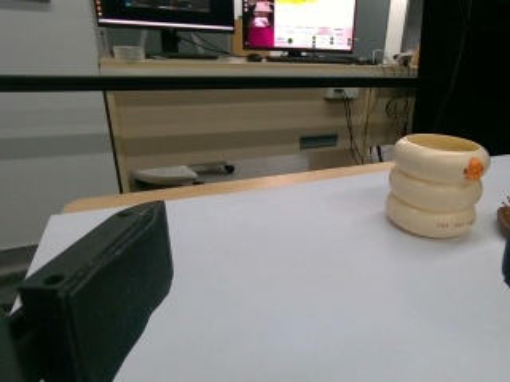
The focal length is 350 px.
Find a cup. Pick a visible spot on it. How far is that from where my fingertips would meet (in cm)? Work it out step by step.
Where the fingertips would meet: at (332, 210), depth ≈ 11.2 cm
Cup: at (442, 163), depth ≈ 34.3 cm
Ahead = object depth - fingertip depth = 34.3 - 11.2 = 23.1 cm
Right of the fingertips ≈ 13.2 cm
Down from the fingertips ≈ -3.4 cm
Straight-line distance = √(ahead² + right² + down²) = √(23.1² + 13.2² + (-3.4)²) = 26.8 cm
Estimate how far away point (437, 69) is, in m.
1.51
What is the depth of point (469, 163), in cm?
34.0
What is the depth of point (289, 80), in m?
1.21
